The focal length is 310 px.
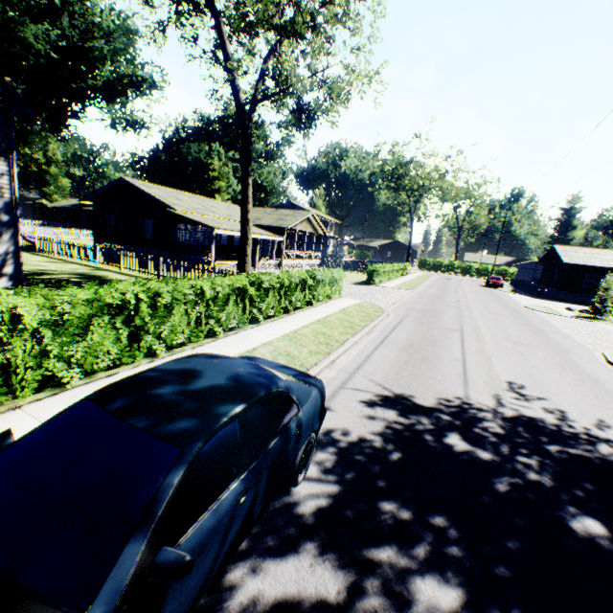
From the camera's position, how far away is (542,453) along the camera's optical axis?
5.51 metres

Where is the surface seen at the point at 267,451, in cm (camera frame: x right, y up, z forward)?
(-40, -149, 315)

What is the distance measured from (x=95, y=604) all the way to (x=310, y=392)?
9.57 ft

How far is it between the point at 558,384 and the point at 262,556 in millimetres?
9808

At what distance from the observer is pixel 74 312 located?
5.44m

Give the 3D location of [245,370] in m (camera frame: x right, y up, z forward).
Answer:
(-0.73, -0.77, 3.69)

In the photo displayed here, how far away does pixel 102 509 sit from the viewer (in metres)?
2.04

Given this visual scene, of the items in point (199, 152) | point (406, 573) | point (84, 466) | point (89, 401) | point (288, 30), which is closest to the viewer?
point (84, 466)

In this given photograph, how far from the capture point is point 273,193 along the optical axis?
65000 millimetres

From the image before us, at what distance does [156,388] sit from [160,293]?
15.4 ft

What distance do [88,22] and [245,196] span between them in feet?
137

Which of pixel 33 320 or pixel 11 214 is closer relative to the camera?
pixel 33 320

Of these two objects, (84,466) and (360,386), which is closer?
(84,466)

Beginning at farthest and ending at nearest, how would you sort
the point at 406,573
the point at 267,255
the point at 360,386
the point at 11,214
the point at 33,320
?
the point at 267,255
the point at 11,214
the point at 360,386
the point at 33,320
the point at 406,573

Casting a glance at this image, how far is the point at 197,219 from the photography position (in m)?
23.6

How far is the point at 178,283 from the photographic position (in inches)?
300

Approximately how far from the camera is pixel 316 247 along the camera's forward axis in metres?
58.7

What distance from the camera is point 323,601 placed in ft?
9.25

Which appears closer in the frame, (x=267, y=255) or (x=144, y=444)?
(x=144, y=444)

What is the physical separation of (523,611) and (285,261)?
3108 centimetres

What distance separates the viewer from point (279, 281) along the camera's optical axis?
40.4ft

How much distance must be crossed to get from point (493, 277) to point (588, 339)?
32.0 m

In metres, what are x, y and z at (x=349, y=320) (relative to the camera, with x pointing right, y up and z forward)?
(1.87, -0.61, 13.41)
